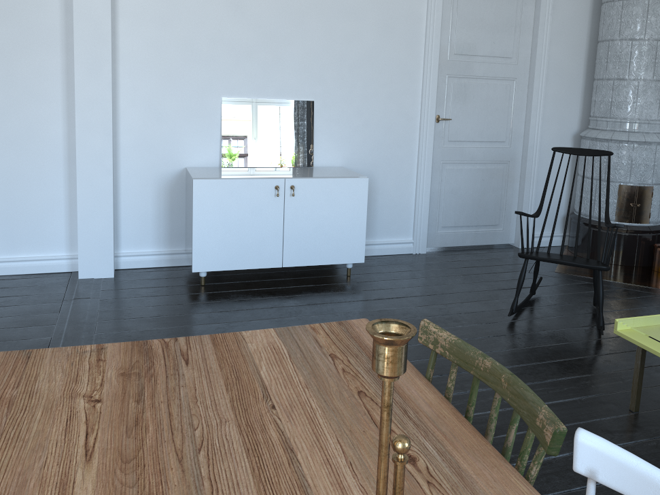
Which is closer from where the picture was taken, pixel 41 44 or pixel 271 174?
pixel 41 44

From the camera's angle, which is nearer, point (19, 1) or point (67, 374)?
point (67, 374)

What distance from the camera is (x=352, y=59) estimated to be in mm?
4459

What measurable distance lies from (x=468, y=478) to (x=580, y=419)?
6.02 ft

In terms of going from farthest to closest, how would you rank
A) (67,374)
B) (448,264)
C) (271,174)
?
(271,174) → (448,264) → (67,374)

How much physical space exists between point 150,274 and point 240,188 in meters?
0.95

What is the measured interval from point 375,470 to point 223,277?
3.30 meters

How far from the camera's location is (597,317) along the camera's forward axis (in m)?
3.69

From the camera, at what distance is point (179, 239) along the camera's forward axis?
442 cm

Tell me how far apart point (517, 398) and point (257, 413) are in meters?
0.49

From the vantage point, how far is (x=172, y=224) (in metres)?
4.37

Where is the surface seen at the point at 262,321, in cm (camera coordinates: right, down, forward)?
(-39, 42, 351)

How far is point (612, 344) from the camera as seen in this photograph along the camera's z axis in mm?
3403

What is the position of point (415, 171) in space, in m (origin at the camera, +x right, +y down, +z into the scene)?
(0.70, -0.62, 4.88)

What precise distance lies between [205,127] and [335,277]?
143 cm

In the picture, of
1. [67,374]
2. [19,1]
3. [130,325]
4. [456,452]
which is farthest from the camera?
[19,1]

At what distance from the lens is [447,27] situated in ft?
15.4

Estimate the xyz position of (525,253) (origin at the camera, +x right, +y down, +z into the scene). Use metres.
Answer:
(1.20, 0.03, 3.71)

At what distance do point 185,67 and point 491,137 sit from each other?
262cm

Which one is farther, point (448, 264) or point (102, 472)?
point (448, 264)

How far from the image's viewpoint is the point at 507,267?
4762mm

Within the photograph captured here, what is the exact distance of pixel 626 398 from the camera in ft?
9.27

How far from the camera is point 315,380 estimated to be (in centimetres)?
134
